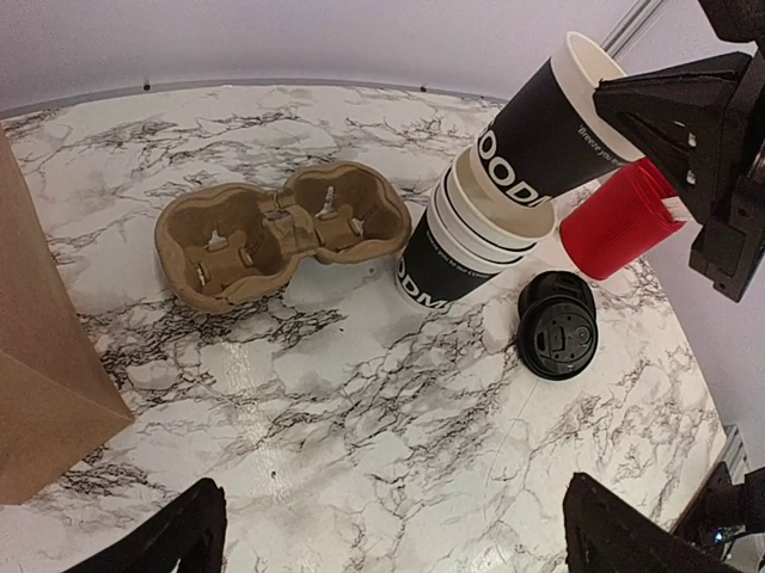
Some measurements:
Taking error as where the robot ended minus where it should be, in image x increasing rightward: if it should be at the lid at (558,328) but ended at the brown pulp cup carrier, is the error negative or positive?
a) positive
b) negative
b
Which side of the brown pulp cup carrier is the midpoint between the lid and the brown pulp cup carrier, right or left?
a) right
b) left
a
